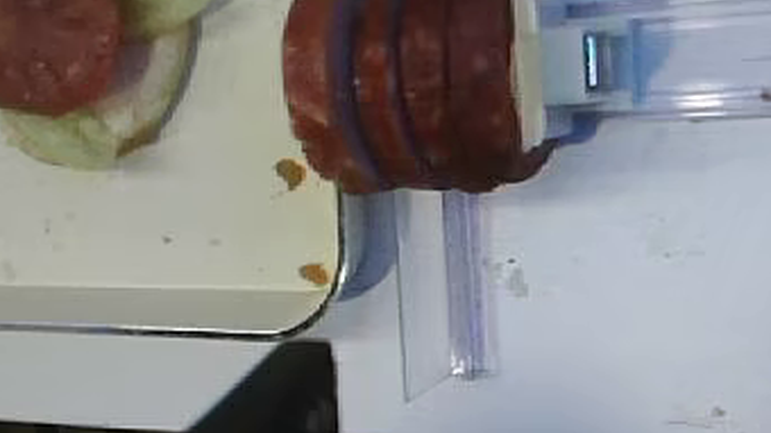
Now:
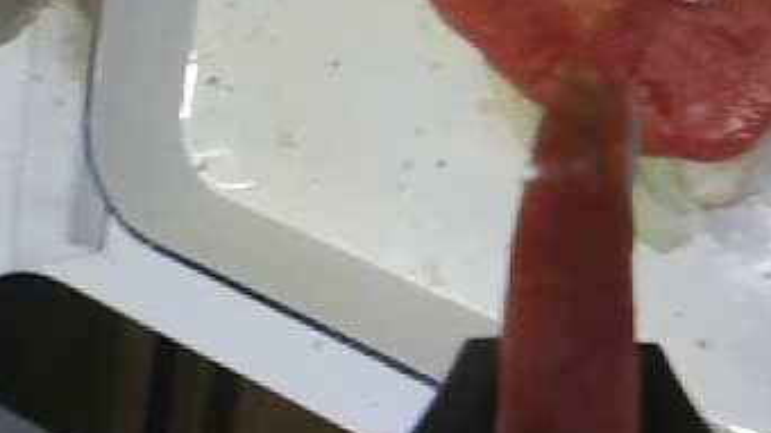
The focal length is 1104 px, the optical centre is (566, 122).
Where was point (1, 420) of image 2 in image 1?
out of view
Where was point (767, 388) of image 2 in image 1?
[207, 251]
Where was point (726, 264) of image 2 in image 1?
[164, 181]
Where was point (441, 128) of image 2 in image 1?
out of view
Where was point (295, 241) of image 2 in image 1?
out of view
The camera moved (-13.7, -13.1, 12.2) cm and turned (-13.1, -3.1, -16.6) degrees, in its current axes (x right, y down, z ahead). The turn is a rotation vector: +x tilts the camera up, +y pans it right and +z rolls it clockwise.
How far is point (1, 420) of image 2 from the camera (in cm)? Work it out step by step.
In image 1: out of view, so can't triangulate
Estimated depth: about 41.8 cm
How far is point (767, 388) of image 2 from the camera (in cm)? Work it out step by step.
In image 1: (207, 251)
Lens distortion: small
Without the rotation = (207, 251) rotated by (13.1, 3.1, 16.6) degrees = (283, -98)
Parallax in y = -98 - 388 = -486 px
Pixels from centre = -98 - 122 = -220 px
Depth = (focal length * move down - pixels from centre * move ahead) / parallax = (1104 * (-13.1) - (-220) * 12.2) / (-486) = (-14462.4 - (-2684)) / (-486) = -11778.4 / (-486) = 24.2 cm
